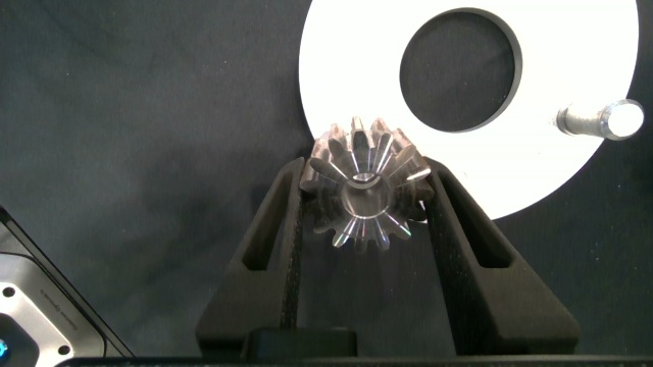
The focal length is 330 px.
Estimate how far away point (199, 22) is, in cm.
15.0
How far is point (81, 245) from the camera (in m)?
0.188
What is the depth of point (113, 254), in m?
0.188
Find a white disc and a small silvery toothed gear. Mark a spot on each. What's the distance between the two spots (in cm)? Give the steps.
White disc: at (511, 158), depth ≈ 14.6 cm
Small silvery toothed gear: at (365, 171), depth ≈ 10.2 cm
Difference across the image ≈ 7.0 cm
Depth difference = 14.6 - 10.2 = 4.4 cm
Total distance = √(difference across the image² + depth difference²) = √(7.0² + 4.4²) = 8.3 cm
